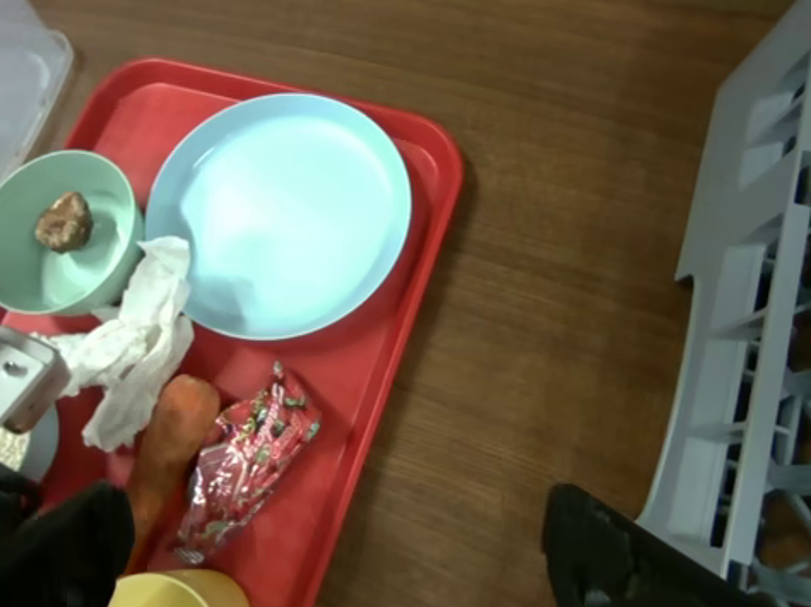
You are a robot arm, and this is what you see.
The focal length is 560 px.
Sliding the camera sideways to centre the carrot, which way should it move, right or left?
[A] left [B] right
A

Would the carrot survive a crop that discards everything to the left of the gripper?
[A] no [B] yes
A

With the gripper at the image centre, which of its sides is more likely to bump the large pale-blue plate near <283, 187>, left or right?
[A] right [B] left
B

